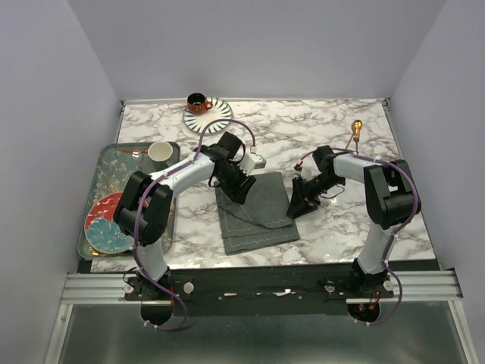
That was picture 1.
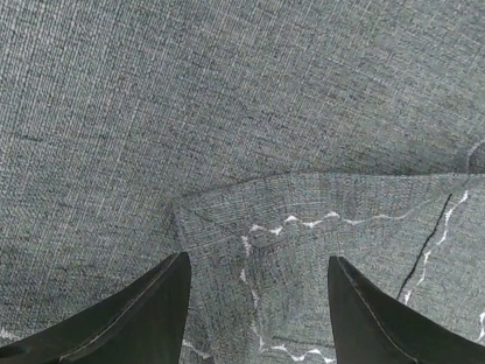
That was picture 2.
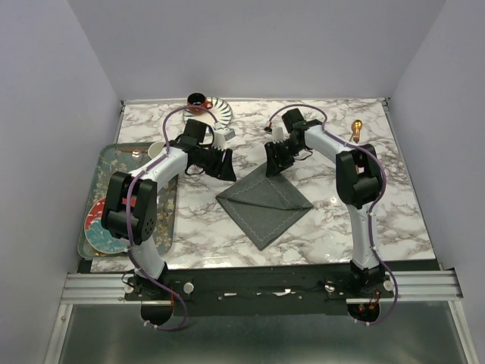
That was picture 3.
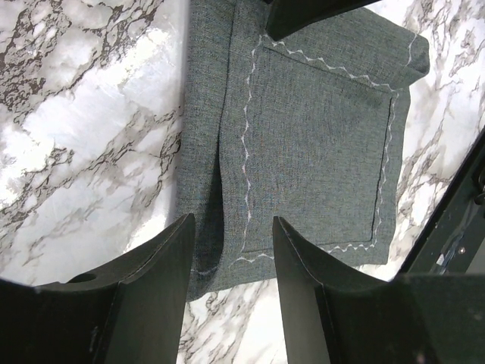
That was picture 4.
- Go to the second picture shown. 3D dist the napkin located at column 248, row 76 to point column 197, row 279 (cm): 7.9
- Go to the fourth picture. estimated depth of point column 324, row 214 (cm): 28.2
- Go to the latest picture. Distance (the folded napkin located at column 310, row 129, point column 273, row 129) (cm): 3.9
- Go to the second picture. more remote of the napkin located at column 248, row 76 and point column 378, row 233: point column 378, row 233
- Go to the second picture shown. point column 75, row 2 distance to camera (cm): 15.4
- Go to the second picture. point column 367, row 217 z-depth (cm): 19.2
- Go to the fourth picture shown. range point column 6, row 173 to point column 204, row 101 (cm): 12.2
